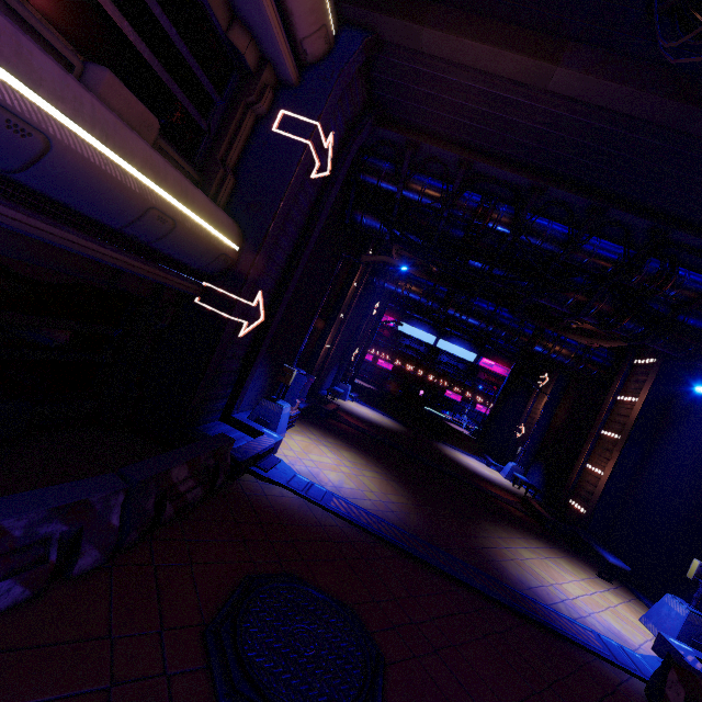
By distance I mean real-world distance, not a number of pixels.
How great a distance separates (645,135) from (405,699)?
9.78m

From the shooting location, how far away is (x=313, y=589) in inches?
190

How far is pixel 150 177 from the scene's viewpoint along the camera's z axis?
4547mm

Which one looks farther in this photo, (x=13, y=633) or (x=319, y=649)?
(x=319, y=649)

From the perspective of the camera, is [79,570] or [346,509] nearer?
[79,570]

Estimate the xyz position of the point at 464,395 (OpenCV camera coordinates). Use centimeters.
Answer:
(1756, 687, 5428)

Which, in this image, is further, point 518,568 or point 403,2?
point 518,568

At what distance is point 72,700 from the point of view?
2707mm

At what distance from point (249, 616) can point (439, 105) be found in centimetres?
1016

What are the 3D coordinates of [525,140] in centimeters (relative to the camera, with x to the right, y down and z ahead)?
(400, -480, 802)

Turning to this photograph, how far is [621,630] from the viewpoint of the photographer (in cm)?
814

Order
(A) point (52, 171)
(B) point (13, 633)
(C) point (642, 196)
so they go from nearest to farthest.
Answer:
(B) point (13, 633), (A) point (52, 171), (C) point (642, 196)

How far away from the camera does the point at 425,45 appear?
6773 millimetres

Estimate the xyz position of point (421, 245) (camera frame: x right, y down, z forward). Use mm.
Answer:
(2356, -3525, 11688)

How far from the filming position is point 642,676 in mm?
6473

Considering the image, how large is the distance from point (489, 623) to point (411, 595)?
5.04 ft

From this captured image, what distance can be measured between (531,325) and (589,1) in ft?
47.7

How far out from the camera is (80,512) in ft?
11.7

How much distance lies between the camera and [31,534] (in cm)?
317

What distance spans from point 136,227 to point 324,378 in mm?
16725

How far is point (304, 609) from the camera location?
4.44 metres

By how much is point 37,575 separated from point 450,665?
5.01 m

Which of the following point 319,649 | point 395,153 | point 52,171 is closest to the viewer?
point 52,171
